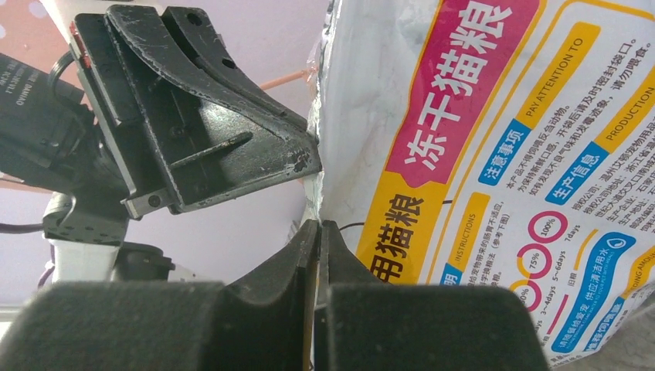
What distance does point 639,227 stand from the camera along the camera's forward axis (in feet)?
0.543

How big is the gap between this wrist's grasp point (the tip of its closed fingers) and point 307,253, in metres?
0.049

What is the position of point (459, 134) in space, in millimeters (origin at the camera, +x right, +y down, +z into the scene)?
(62, -24, 164)

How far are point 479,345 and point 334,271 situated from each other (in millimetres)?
58

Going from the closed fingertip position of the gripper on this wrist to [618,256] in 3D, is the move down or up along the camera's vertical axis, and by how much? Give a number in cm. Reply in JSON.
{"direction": "down", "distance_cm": 2.0}

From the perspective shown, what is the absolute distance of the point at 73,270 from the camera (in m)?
0.338

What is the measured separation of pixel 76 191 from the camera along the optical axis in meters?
0.241

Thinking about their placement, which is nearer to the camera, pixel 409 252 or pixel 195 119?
pixel 195 119

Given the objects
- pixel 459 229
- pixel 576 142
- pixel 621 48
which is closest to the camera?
pixel 621 48

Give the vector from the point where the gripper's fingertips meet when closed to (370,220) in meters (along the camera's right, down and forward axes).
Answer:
(0.026, 0.001, 0.035)

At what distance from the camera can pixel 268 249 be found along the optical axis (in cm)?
98.1

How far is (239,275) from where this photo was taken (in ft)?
3.222

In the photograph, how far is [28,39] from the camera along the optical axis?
0.471 metres

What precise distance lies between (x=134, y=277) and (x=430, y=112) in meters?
0.484

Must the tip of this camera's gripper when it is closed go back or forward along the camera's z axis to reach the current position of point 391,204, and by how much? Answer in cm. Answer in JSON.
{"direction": "forward", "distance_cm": 3.1}

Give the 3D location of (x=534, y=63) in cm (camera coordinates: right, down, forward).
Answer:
(8.7, -5.2, 14.4)

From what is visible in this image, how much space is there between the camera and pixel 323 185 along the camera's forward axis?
5.54 inches

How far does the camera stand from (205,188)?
160 mm

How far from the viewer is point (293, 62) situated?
79.0 centimetres

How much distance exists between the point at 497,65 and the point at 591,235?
0.105 metres

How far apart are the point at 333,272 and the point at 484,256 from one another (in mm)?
130

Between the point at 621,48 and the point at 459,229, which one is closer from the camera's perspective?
the point at 621,48

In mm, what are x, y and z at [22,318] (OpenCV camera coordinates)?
(-29, 13, 31)

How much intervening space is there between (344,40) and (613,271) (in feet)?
0.608

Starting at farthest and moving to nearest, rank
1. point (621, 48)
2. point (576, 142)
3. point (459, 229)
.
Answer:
point (459, 229), point (576, 142), point (621, 48)

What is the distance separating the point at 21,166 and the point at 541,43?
30.3 centimetres
